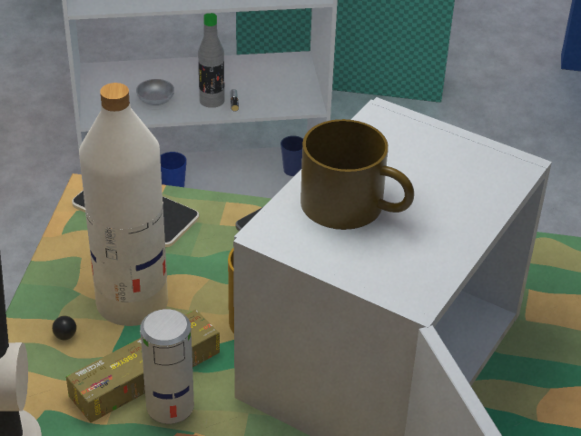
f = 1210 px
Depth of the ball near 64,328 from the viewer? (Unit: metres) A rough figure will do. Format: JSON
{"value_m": 1.4}
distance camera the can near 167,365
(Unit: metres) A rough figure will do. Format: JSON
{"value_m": 1.3}
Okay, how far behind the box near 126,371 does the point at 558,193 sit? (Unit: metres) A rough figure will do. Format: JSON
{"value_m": 1.8}
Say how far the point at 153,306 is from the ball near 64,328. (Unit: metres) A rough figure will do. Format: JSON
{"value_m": 0.1}
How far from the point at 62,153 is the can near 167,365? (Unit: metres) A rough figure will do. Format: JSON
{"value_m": 2.0}
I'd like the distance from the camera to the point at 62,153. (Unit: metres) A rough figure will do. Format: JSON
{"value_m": 3.2}
